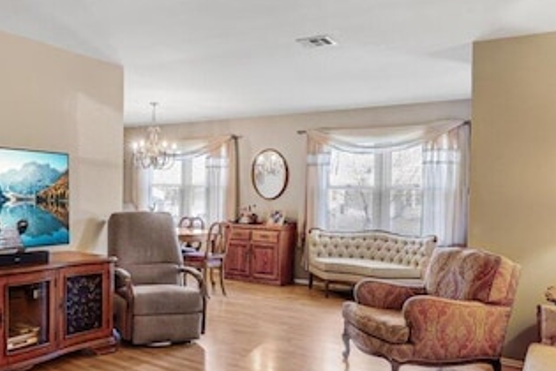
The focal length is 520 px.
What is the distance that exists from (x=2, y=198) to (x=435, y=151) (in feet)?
17.3

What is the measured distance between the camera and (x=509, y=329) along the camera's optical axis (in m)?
4.32

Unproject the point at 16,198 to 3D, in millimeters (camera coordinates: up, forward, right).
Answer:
(-94, 3471, -1875)

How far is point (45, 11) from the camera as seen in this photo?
327 cm

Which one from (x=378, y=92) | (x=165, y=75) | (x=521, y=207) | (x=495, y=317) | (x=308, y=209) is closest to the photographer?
(x=495, y=317)

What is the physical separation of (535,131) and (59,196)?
357 cm

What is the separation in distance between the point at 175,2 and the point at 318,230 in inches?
182

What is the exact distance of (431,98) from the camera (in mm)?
6867

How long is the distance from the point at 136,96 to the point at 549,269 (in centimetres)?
455

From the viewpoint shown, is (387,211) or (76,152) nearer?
(76,152)

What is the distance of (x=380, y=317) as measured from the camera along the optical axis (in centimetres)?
370

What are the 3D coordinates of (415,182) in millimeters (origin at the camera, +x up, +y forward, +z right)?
(28, 7267, 1681)

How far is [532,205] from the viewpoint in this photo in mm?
4274

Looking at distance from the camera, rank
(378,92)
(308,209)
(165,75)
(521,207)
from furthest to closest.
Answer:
(308,209), (378,92), (165,75), (521,207)

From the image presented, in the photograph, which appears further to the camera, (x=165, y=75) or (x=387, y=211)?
(x=387, y=211)

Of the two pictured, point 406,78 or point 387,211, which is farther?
point 387,211

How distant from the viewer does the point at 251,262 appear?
7.51 metres

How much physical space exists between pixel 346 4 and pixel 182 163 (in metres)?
5.71

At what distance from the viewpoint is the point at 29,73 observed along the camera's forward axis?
3.84 metres

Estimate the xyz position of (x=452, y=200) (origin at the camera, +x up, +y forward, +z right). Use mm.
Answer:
(-188, 6912, 2015)

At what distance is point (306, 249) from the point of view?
7540mm

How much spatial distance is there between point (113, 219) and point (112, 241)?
19cm

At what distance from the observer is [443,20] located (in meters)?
3.88
